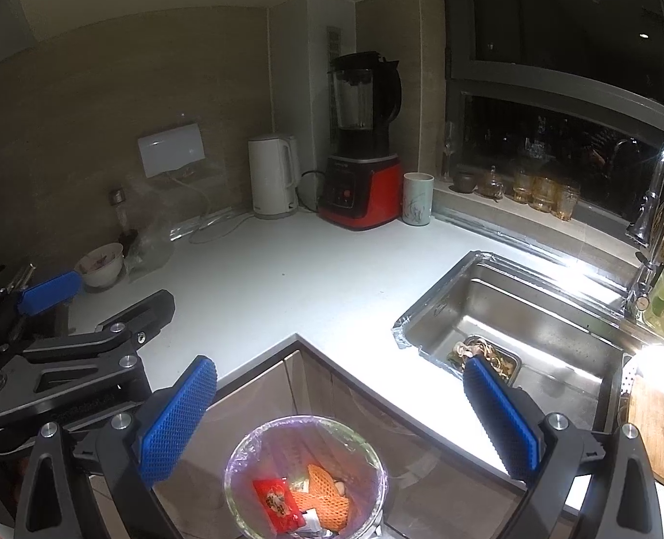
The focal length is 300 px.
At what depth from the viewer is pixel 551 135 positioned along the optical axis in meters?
0.64

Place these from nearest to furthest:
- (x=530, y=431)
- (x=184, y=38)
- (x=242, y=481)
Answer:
(x=530, y=431), (x=242, y=481), (x=184, y=38)

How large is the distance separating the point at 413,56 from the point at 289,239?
0.64 meters

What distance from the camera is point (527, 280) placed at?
617mm

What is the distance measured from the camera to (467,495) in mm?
336

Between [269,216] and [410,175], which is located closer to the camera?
[410,175]

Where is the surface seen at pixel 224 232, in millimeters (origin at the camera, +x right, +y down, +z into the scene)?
(-321, -111, 851)

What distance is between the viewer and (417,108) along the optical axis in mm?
751

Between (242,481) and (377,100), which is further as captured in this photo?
(377,100)

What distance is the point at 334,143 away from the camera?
90.3 centimetres

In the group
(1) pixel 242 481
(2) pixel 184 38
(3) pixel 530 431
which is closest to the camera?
(3) pixel 530 431

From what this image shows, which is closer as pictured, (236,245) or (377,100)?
(377,100)

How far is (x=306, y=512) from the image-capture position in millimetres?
441

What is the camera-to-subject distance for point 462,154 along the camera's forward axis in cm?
89.0

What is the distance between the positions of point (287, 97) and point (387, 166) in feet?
1.32

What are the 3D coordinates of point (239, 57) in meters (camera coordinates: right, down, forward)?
(-0.294, -0.669, 0.739)

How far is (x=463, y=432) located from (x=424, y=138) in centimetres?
78.9

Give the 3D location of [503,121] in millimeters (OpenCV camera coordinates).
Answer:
(530, -464, 737)

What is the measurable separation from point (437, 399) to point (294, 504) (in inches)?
14.84

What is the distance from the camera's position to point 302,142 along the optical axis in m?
0.87

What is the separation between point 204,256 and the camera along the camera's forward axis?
73.1cm

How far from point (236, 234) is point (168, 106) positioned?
1.451 ft

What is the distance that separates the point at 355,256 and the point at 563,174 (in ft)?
2.23
